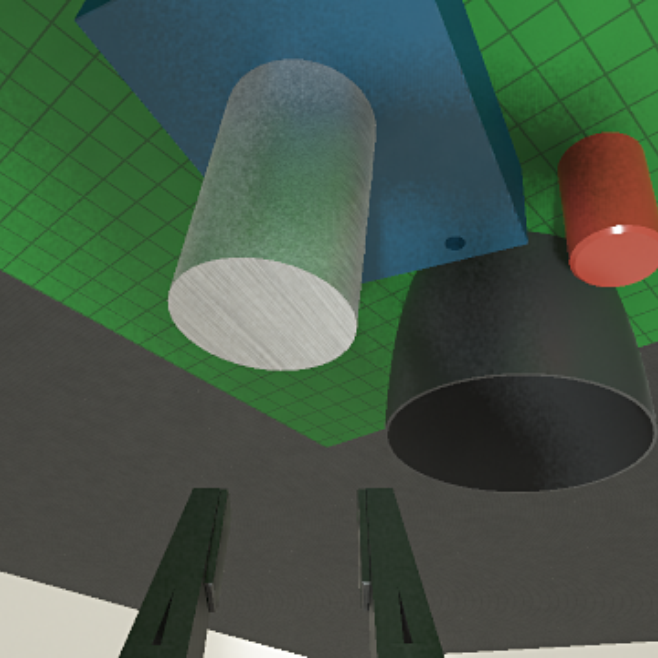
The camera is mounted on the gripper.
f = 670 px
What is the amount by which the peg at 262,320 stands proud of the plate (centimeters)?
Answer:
7
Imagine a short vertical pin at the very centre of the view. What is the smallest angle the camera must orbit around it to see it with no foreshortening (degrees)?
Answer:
35
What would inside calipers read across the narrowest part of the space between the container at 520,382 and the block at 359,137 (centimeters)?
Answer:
2
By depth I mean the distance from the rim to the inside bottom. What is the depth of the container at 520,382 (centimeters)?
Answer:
7
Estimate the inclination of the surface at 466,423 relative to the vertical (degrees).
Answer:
4
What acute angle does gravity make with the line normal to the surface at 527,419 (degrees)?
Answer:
85
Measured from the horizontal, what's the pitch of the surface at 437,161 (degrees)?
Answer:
0
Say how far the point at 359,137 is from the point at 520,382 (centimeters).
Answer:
19
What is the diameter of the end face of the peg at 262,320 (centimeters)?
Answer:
4
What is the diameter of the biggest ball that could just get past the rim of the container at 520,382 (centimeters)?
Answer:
10
